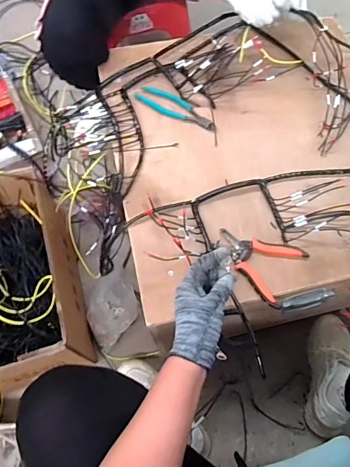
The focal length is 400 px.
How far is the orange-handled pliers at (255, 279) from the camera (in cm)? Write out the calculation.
Opposite edges: (221, 228), (275, 305)
Physical span across the view ≈ 16.3 cm
Span in pixels = √((275 - 221)² + (305 - 228)²) = 94 px
Depth = focal length · physical span / span in pixels = 400 · 16.3 / 94 = 69.4 cm
